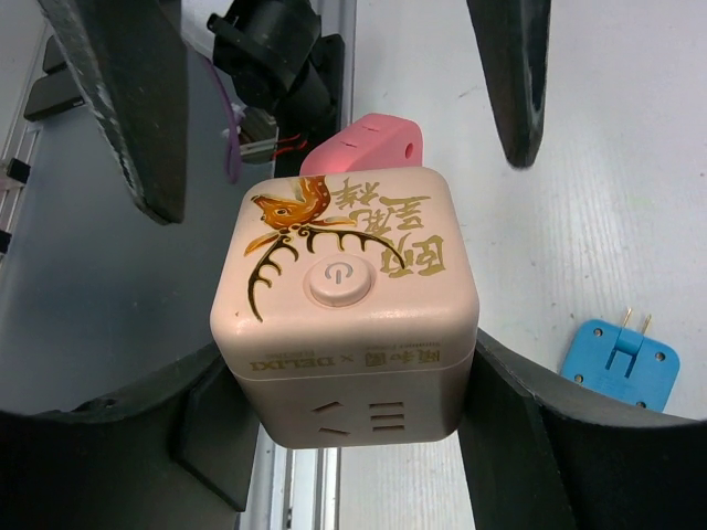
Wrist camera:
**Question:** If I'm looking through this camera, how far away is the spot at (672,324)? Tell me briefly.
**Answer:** The spot at (672,324) sits about 0.302 m away.

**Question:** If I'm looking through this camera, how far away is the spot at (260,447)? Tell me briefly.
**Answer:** The spot at (260,447) sits about 0.380 m away.

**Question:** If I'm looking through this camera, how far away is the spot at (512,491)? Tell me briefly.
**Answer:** The spot at (512,491) sits about 0.084 m away.

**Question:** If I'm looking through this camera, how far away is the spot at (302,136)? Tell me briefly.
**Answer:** The spot at (302,136) sits about 0.448 m away.

